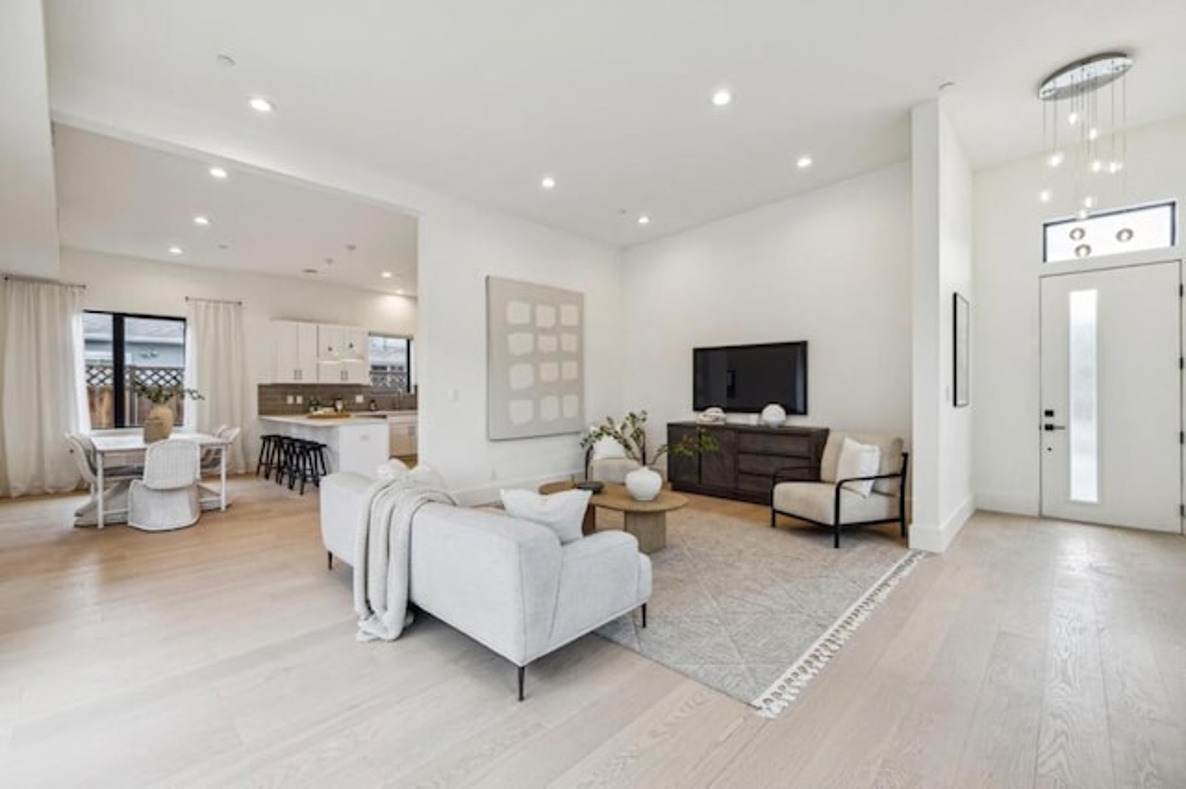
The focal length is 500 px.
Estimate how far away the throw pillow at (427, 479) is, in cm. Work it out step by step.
Edge pixels: (408, 474), (446, 483)
Real size ≈ 34.6 cm
Size in the image = √((446 − 408)² + (483 − 474)²) = 39 px
Distance from the camera = focal length × real size / size in the image = 500 × 34.6 / 39 = 443.6 cm
